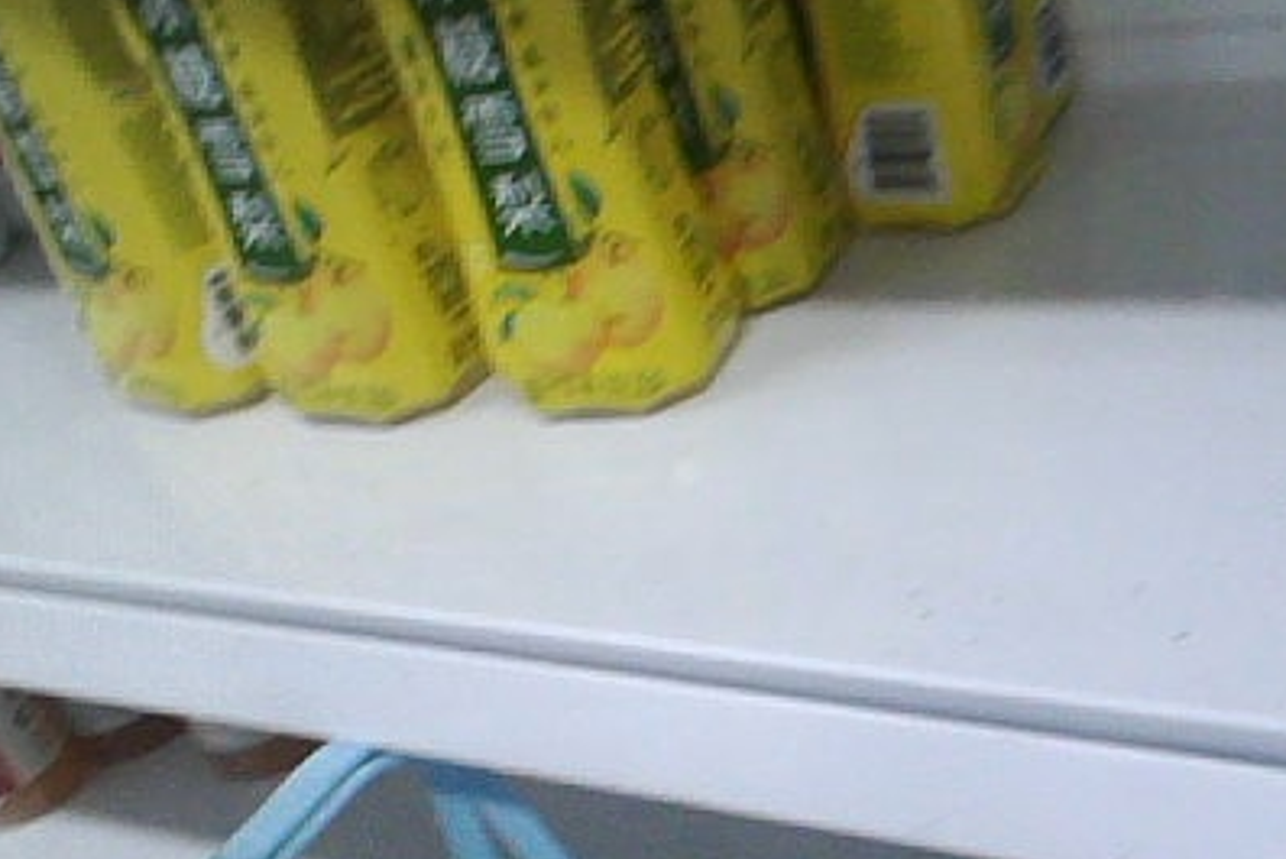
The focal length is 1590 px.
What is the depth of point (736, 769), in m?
0.337
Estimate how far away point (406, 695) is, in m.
0.375
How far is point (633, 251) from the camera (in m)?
0.409
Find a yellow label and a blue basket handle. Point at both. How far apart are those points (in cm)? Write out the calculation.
Yellow label: at (607, 303), depth ~ 41.4 cm
Blue basket handle: at (529, 844), depth ~ 42.4 cm
Gap in the image plane ~ 14.3 cm
Depth gap = 42.4 - 41.4 = 1.0 cm
Straight-line distance = sqrt(gap in the image plane**2 + depth gap**2) = sqrt(14.3**2 + 1.0**2) = 14.3 cm
